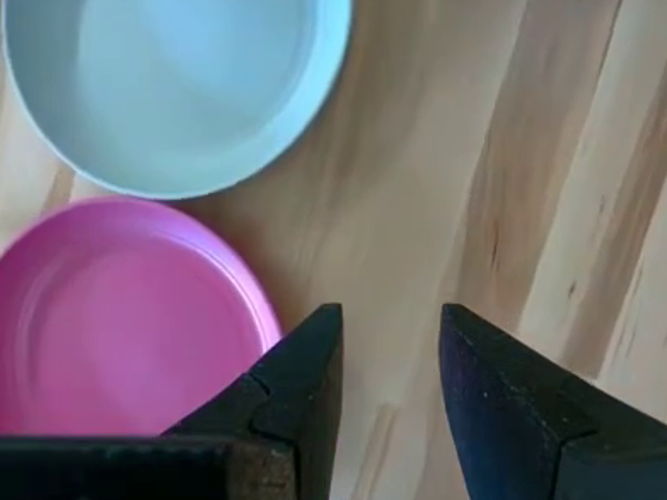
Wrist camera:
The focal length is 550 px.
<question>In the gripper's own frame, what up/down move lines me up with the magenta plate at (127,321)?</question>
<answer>10.3 cm down</answer>
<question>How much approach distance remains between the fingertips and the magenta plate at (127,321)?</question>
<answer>18.8 cm</answer>
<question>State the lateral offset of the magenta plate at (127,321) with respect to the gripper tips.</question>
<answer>14.0 cm to the left</answer>
